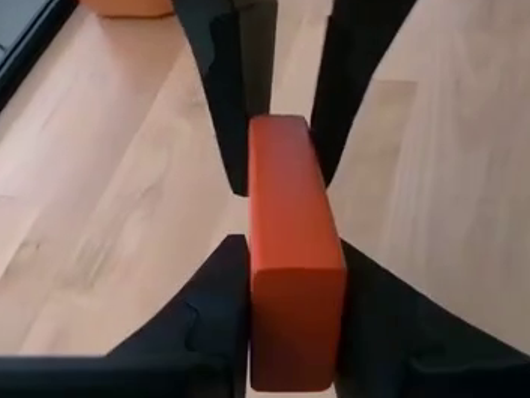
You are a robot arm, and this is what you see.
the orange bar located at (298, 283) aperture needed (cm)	1.5
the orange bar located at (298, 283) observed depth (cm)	7.8
